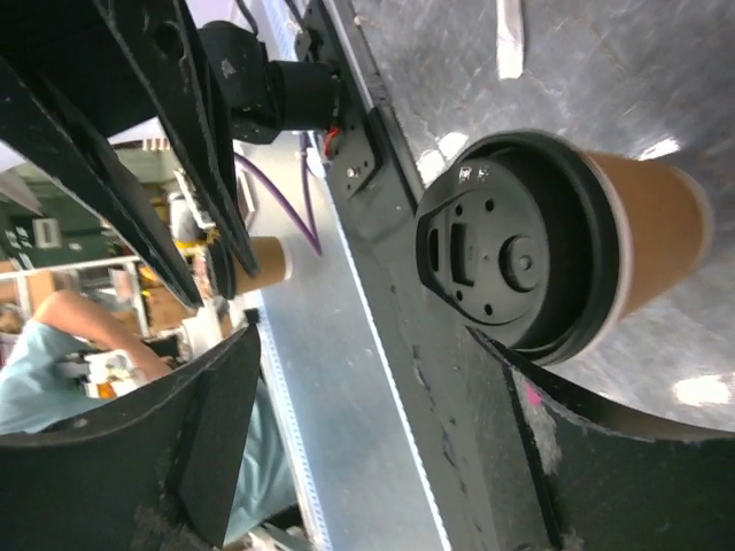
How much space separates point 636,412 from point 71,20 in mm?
171

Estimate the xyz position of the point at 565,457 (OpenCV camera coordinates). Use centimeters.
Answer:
(3.1, 2.8, 7.0)

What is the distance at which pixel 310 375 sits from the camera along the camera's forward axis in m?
0.64

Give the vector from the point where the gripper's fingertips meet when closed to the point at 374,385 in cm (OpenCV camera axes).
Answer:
(1.2, 9.4, 32.7)

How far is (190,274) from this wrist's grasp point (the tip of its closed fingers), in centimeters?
6.4

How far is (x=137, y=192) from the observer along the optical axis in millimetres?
154

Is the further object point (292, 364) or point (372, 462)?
point (292, 364)

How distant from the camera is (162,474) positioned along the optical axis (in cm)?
7.4

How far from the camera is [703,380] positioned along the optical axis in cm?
20.5

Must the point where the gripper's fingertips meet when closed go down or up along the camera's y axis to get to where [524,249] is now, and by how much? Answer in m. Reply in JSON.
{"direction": "up", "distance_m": 0.030}

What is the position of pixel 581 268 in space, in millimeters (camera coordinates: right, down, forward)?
(67, -3, 138)

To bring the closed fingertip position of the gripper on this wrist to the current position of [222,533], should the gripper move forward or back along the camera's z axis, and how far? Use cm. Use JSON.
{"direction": "back", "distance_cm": 4.4}

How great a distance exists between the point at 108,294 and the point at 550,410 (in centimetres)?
378.1

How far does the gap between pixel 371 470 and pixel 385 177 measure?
33.5 cm

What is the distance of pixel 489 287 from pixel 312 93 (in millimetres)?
311

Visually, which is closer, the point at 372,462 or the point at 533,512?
the point at 533,512

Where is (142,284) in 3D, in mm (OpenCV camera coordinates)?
(-1699, 58, 3411)

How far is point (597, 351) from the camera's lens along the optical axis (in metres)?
0.25

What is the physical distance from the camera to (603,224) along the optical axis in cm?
13.3

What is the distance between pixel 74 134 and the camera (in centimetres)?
12.5

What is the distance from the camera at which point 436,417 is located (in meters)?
0.39

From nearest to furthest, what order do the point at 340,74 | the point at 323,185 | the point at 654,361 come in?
the point at 654,361, the point at 340,74, the point at 323,185

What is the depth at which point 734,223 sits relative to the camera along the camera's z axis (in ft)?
0.61

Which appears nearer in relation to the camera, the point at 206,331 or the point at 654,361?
the point at 654,361

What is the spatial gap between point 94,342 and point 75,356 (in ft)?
0.18

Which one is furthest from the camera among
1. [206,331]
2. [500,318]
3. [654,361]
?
[206,331]

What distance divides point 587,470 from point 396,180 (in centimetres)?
33.9
